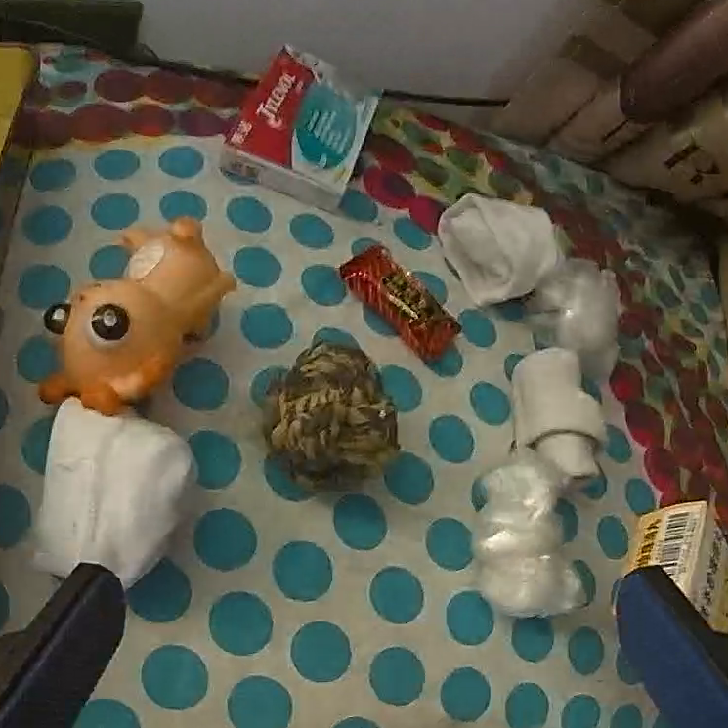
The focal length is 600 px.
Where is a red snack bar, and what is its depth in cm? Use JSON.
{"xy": [399, 301], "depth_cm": 28.2}
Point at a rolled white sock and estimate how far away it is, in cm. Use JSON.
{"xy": [560, 413], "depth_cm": 26.8}
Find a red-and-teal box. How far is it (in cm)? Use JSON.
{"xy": [301, 125], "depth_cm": 30.4}
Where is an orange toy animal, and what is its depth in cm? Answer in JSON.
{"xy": [130, 321], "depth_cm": 19.1}
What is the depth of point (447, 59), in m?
0.37
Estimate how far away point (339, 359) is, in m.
0.22
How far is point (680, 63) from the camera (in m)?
0.32
